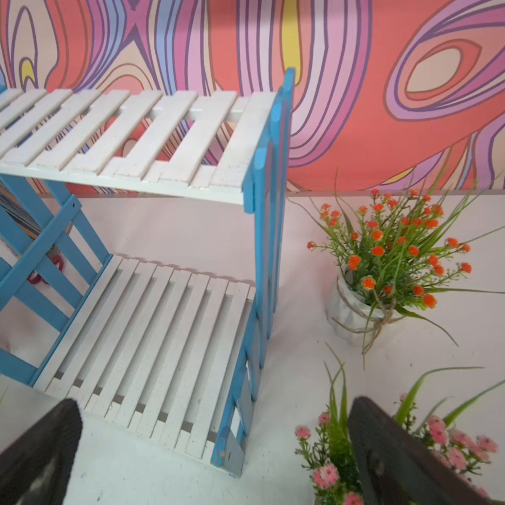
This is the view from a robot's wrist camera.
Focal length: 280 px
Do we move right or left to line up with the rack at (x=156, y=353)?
Left.
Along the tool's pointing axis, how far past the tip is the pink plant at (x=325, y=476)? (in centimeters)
About 3.8cm.
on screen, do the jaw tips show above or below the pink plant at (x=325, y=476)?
Above.
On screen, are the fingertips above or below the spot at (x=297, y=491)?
Above.
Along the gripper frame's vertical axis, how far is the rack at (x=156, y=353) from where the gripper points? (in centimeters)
Down: 19.5cm.
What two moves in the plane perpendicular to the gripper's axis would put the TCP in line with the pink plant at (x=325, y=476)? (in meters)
Right: 0.066m, then down: 0.108m.
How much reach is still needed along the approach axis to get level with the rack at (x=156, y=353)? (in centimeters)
About 22.0cm.
